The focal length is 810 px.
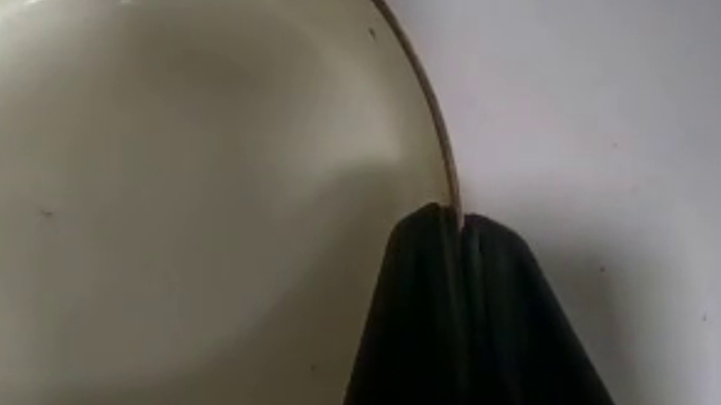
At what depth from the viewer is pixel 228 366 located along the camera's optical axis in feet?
0.576

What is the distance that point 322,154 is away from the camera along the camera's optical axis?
17.5cm

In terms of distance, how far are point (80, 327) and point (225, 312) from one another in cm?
3.4

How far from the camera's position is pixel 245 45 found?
18.2 centimetres

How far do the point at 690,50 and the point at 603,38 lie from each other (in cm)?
1.8

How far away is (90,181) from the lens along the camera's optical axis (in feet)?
0.619

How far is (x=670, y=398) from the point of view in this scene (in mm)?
155

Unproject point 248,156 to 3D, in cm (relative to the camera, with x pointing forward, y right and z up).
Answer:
(18.2, -2.5, 1.0)

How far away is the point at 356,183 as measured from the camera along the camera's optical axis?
0.170 m

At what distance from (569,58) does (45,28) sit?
12.0cm

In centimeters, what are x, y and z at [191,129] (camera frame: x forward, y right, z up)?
(18.6, -3.8, 1.6)

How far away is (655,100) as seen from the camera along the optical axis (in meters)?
0.170

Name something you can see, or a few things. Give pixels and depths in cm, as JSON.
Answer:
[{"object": "small bowl", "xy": [30, 238], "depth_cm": 18.8}]

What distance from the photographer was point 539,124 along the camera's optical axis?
6.86 inches

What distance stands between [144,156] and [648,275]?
114mm
